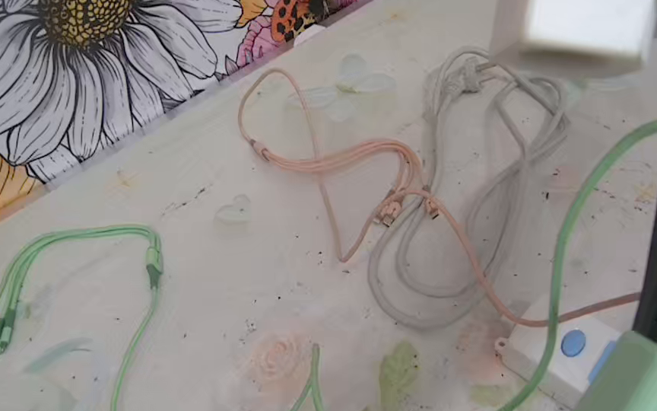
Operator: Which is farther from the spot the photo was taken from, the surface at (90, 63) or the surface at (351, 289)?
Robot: The surface at (90, 63)
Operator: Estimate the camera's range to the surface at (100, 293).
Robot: 45.3 cm
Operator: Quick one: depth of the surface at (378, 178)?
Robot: 48.6 cm
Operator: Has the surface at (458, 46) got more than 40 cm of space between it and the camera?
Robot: Yes
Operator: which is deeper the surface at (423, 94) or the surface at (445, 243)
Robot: The surface at (423, 94)
